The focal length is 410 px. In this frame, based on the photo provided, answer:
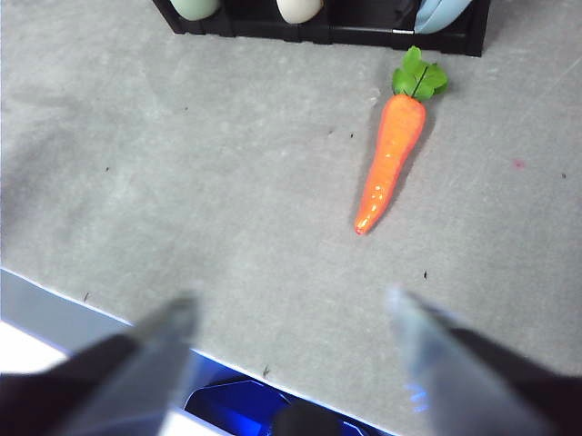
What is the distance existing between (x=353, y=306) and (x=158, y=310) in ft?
0.648

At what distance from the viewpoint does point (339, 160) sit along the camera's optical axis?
0.424 metres

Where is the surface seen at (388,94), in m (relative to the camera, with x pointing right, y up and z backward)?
(0.096, 0.130, -0.439)

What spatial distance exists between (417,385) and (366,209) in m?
0.268

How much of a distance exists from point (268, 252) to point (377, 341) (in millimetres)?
133

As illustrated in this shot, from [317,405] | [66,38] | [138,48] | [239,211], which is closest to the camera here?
[317,405]

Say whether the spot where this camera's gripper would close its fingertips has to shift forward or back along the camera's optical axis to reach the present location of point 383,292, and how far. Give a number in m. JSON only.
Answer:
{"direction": "forward", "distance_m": 0.227}

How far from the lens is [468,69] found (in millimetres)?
424

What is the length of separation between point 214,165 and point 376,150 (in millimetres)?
182

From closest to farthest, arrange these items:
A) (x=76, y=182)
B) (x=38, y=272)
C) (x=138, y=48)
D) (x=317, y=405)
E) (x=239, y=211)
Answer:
(x=317, y=405)
(x=239, y=211)
(x=38, y=272)
(x=76, y=182)
(x=138, y=48)

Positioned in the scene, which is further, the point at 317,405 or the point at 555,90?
the point at 555,90

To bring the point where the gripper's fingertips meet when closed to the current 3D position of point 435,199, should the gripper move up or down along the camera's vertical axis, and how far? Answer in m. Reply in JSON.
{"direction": "up", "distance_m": 0.042}

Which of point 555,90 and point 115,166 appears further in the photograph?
point 115,166

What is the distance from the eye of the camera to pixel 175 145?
19.15 inches

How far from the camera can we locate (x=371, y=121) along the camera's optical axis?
43.2 centimetres

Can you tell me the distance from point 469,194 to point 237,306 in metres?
0.239

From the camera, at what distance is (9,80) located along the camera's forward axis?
62.9 centimetres

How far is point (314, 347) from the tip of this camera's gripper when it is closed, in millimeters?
242

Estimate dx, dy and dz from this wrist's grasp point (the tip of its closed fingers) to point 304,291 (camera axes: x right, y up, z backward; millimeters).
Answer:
(6, -43, -246)

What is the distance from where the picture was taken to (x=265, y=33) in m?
0.511

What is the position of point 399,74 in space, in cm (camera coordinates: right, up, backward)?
(9.6, 13.5, -38.9)

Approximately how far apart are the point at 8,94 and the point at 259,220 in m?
0.480

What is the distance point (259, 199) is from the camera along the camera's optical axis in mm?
429

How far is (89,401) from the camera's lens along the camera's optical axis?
0.071 meters

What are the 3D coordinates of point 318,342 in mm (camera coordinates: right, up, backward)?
(18, -111, -358)

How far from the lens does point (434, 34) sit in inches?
16.82

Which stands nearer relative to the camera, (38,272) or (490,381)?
(490,381)
